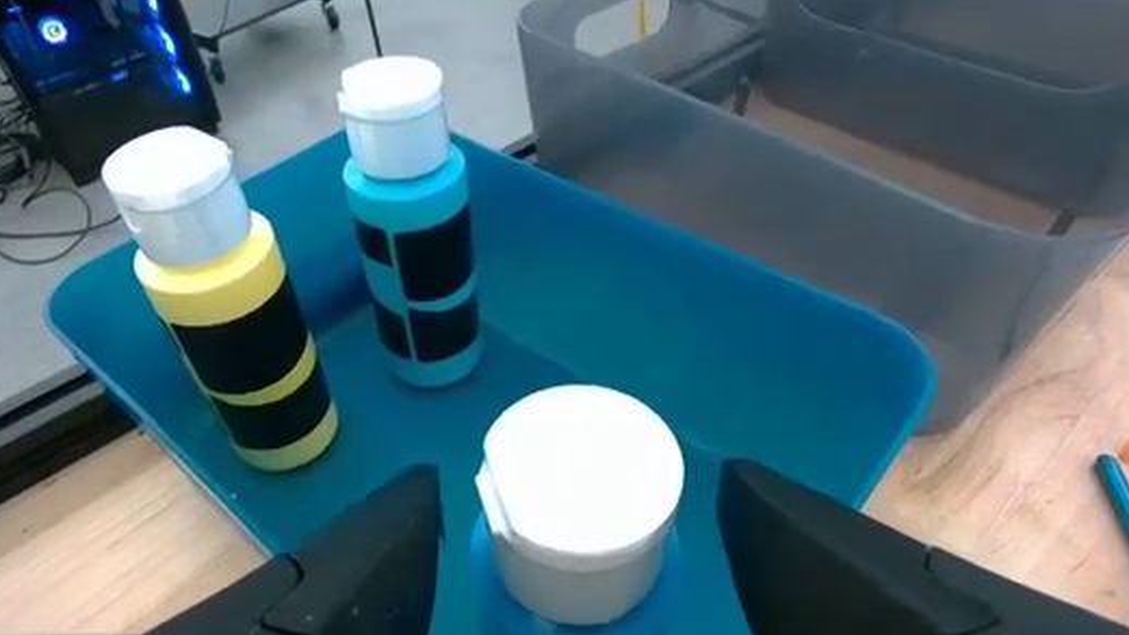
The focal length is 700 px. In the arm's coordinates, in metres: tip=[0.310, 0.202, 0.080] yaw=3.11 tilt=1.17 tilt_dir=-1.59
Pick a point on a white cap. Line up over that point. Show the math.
White cap: pixel (575, 525)
Where the gripper would land: (575, 482)
Offset right in the image ~ -0.001 m
Offset up in the image ~ -0.019 m
Image right, in the arm's axes = (cos(yaw), sin(yaw)) = (cos(3.11), sin(3.11)) = (-1.000, 0.032)
Image up, in the arm's axes = (-sin(yaw), cos(yaw)) = (-0.032, -1.000)
Move = offset right * image right + offset up * image up = -0.001 * (-1.000, 0.032) + (-0.019) * (-0.032, -1.000) = (0.002, 0.019) m
New position = tip + move = (0.310, 0.202) + (0.002, 0.019) = (0.312, 0.221) m
Distance to move = sqrt(0.002**2 + 0.019**2) = 0.019 m
Lined up before the move (within 0.02 m)? 0.019 < 0.02, so yes
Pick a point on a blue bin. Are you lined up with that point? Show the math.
Blue bin: pixel (766, 376)
Where the gripper would land: (575, 482)
Offset right in the image ~ 0.057 m
Offset up in the image ~ 0.066 m
Image right, in the arm's axes = (cos(yaw), sin(yaw)) = (cos(3.11), sin(3.11)) = (-1.000, 0.032)
Image up, in the arm's axes = (-sin(yaw), cos(yaw)) = (-0.032, -1.000)
Move = offset right * image right + offset up * image up = 0.057 * (-1.000, 0.032) + 0.066 * (-0.032, -1.000) = (-0.059, -0.064) m
New position = tip + move = (0.310, 0.202) + (-0.059, -0.064) = (0.251, 0.138) m
Distance to move = sqrt((-0.059)**2 + (-0.064)**2) = 0.087 m
Lined up (within 0.02 m)? 0.087 >= 0.02, so no
